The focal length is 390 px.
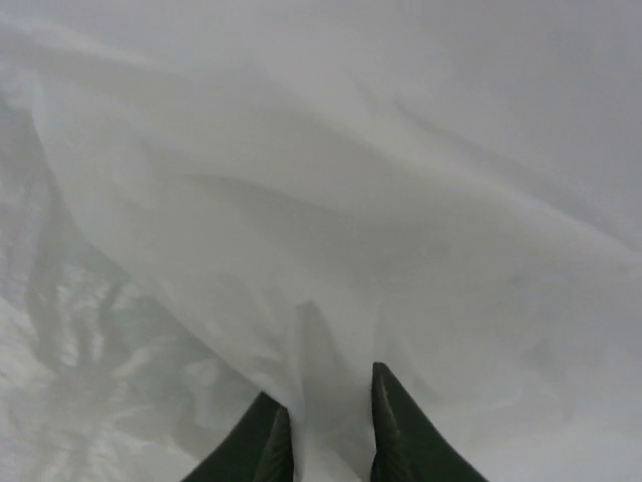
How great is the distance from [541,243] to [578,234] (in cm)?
1.2

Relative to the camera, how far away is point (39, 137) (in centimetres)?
12.2

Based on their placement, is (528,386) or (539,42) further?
(528,386)

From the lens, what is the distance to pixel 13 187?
121mm

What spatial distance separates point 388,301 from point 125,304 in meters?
0.090

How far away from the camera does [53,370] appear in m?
0.130

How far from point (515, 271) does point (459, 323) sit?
1.05 inches

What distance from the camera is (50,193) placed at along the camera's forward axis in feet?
0.414

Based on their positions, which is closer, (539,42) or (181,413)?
(539,42)

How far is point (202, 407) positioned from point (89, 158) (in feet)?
0.297

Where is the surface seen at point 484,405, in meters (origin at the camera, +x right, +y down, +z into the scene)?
(0.059, 0.061, 0.144)

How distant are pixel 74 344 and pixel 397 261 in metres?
0.113

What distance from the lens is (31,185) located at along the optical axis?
0.123 m

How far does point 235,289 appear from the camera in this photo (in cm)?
13.3

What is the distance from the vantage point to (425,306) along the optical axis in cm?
14.1

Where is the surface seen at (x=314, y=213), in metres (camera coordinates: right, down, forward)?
(-0.003, -0.009, 0.132)

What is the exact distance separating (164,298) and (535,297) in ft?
0.424

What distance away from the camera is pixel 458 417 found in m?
0.143

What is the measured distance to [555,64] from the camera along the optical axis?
110mm

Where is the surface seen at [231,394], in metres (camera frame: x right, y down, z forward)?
(-0.032, 0.052, 0.133)
